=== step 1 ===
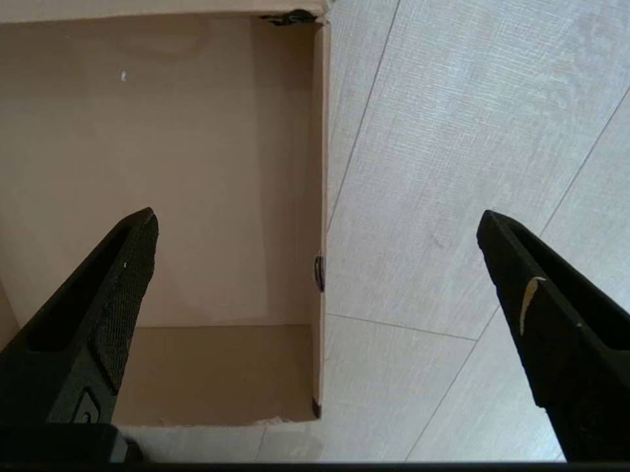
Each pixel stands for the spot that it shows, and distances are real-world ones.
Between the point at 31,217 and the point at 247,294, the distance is 22.2 cm.
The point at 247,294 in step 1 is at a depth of 43.3 cm.
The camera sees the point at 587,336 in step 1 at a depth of 7.9 cm.
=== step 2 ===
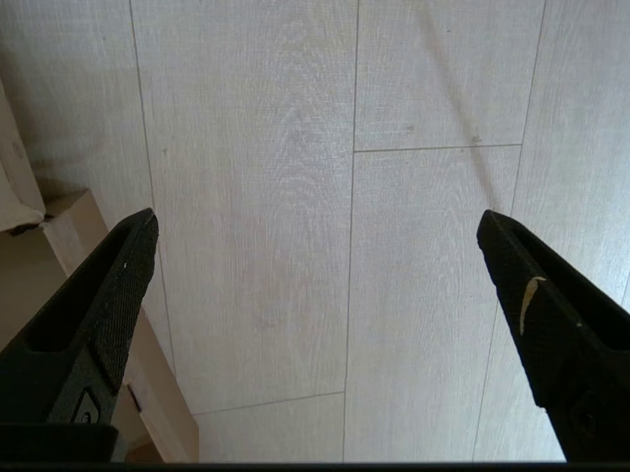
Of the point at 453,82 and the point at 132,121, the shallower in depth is the point at 132,121.
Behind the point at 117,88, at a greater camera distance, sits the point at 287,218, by 7.7 cm.
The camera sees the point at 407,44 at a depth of 41.5 cm.
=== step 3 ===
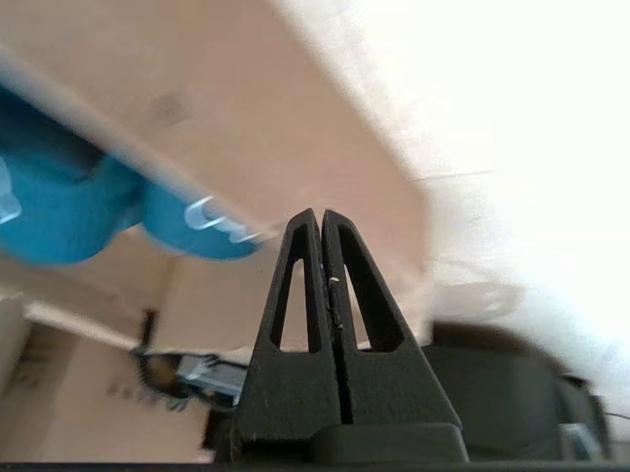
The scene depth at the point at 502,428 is 53.9 cm.
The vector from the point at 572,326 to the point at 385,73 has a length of 46.3 cm.
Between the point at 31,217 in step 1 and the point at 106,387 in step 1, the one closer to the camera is the point at 106,387 in step 1.
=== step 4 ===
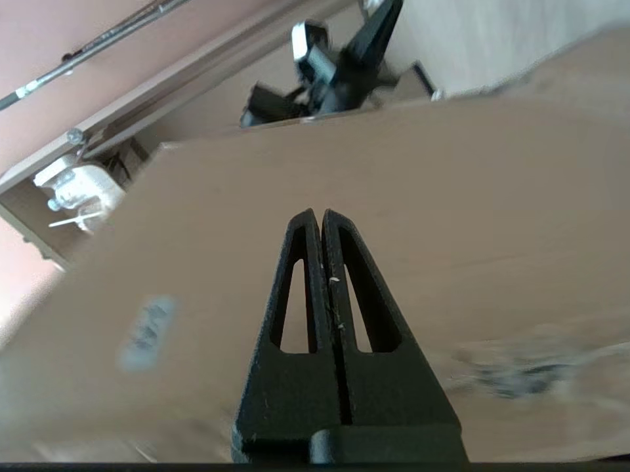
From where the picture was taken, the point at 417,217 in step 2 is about 47.6 cm away.
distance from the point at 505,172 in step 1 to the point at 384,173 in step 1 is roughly 10.6 cm
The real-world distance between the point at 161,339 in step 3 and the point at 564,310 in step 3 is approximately 46.7 cm.
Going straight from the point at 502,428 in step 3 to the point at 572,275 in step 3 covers 22.7 cm.
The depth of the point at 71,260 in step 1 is 41.0 cm.
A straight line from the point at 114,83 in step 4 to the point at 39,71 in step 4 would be 17.9 cm long.
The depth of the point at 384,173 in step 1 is 37.7 cm.
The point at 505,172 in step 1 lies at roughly 38.1 cm from the camera.
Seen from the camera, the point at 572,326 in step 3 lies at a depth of 55.1 cm.
